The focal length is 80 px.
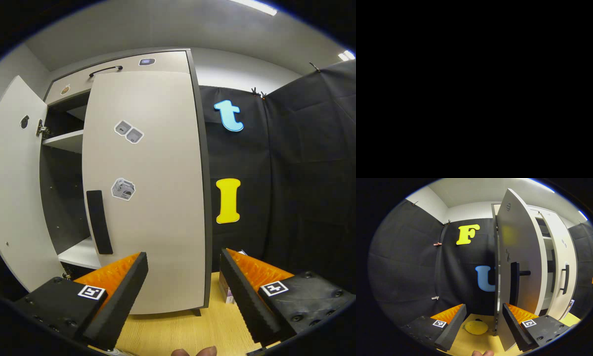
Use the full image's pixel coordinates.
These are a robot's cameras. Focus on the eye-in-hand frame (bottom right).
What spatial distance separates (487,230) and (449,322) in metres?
1.002

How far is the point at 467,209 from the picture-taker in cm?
107.7

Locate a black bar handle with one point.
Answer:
(514, 283)

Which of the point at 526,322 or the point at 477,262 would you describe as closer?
the point at 526,322

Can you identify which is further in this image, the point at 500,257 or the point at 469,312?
the point at 469,312

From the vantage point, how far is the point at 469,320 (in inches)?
27.41

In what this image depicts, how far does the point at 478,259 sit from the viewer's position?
865mm

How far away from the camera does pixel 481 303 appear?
32.89 inches

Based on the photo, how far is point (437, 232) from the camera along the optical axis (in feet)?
2.902

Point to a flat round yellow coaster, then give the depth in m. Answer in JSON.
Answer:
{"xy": [475, 327], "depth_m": 0.474}

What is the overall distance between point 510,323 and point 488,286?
773 mm

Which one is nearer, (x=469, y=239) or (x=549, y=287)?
(x=549, y=287)

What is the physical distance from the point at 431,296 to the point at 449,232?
0.954 metres

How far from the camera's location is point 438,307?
781 millimetres

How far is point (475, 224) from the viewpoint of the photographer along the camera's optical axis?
3.000 feet

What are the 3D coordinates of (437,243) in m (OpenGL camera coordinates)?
(-0.493, 0.346, -0.904)

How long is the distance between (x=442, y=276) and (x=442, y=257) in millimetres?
264

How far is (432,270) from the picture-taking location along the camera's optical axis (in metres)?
0.815

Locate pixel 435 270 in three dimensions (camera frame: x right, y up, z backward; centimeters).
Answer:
(-46.5, -4.6, -86.7)

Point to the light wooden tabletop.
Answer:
(475,343)
